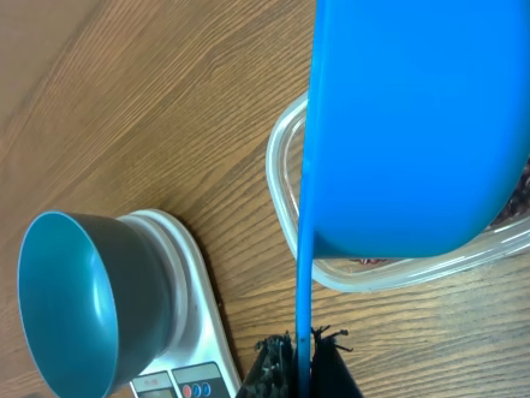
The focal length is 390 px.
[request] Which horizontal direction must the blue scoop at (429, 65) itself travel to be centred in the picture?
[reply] left
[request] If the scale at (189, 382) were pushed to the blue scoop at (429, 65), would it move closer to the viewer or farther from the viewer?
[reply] closer
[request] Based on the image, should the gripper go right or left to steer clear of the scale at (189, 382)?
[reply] right
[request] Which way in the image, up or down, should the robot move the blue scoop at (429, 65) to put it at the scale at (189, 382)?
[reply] down
